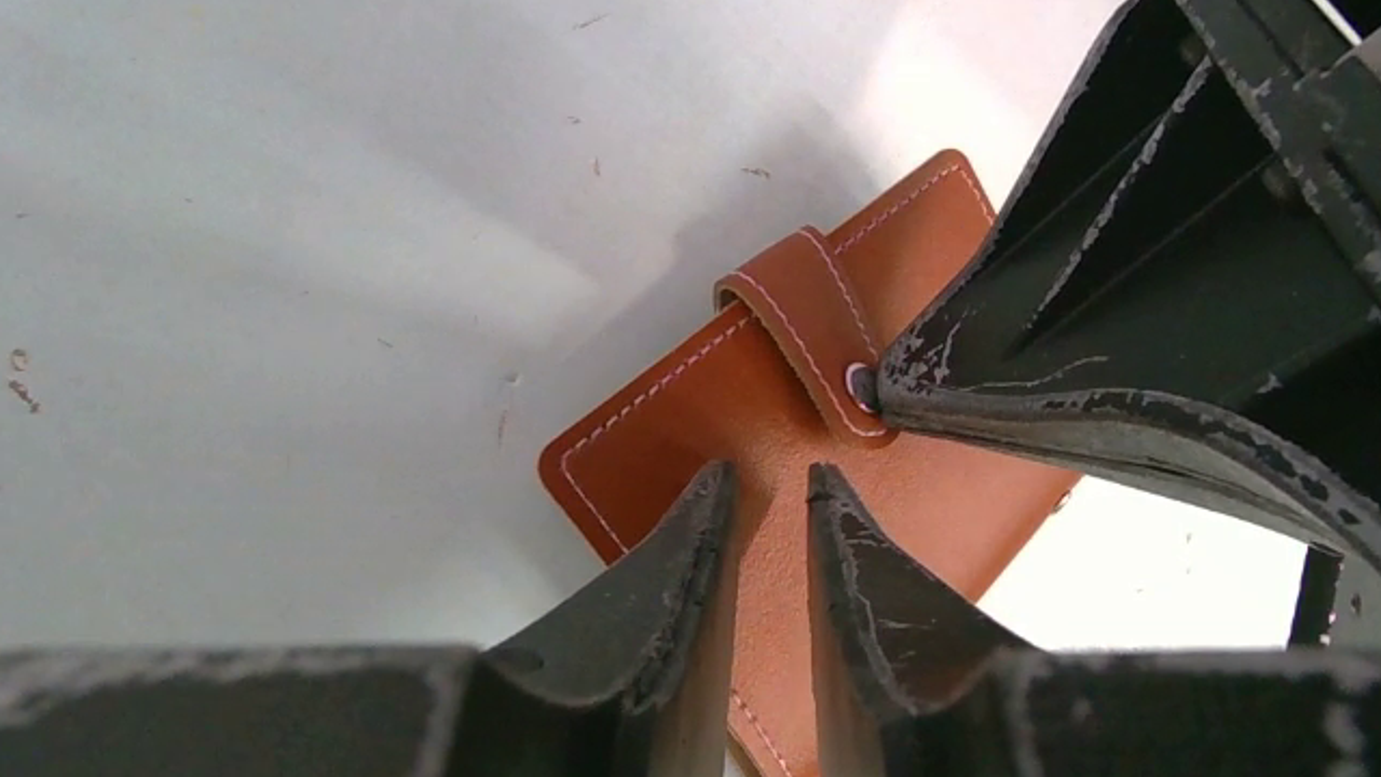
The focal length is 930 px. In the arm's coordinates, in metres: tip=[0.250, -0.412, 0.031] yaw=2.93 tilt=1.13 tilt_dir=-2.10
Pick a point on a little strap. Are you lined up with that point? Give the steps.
Little strap: at (790, 285)
Going straight down, the gripper lands at: (769, 480)
Offset right in the picture ~ 0.005 m
Offset up in the picture ~ 0.034 m
Picture right, in the arm's axes = (cos(yaw), sin(yaw)) = (cos(2.93), sin(2.93)) = (-0.978, 0.210)
Picture up, in the arm's axes = (-sin(yaw), cos(yaw)) = (-0.210, -0.978)
Move = offset right * picture right + offset up * picture up = 0.005 * (-0.978, 0.210) + 0.034 * (-0.210, -0.978) = (-0.012, -0.032) m
New position = tip + move = (0.250, -0.412) + (-0.012, -0.032) = (0.238, -0.444) m
Length of the move = sqrt((-0.012)**2 + (-0.032)**2) = 0.034 m
Lined up (within 0.02 m)? 0.034 >= 0.02, so no
